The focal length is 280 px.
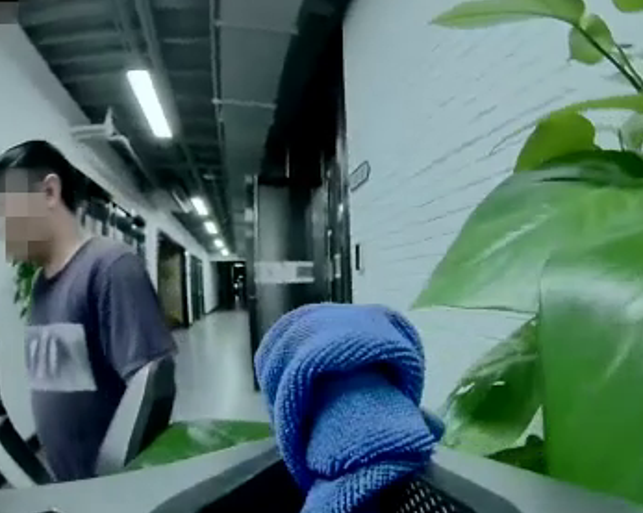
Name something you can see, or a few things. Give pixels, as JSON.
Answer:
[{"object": "blue cloth", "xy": [345, 395]}]

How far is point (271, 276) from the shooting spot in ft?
11.321

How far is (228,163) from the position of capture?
406.4 cm

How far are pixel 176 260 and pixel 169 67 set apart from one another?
371.5cm

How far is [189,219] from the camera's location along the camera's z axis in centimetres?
541.2

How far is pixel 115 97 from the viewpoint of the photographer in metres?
2.717

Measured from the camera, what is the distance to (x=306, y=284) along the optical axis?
356.1 centimetres

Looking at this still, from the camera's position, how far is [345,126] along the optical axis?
188.1 centimetres

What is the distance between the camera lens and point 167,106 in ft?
9.738

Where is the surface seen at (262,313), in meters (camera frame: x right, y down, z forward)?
(-0.729, 0.689, 3.360)

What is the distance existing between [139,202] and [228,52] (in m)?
3.780

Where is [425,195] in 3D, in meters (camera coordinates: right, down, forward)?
(0.400, -0.246, 1.058)

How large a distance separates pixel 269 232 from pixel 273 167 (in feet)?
4.152

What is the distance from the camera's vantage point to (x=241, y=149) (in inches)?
143.97

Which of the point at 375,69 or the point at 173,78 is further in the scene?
the point at 173,78

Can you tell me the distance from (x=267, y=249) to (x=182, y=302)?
295.7 centimetres

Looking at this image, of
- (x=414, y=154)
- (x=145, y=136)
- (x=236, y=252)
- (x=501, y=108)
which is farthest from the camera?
(x=236, y=252)

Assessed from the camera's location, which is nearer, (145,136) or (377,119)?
(377,119)
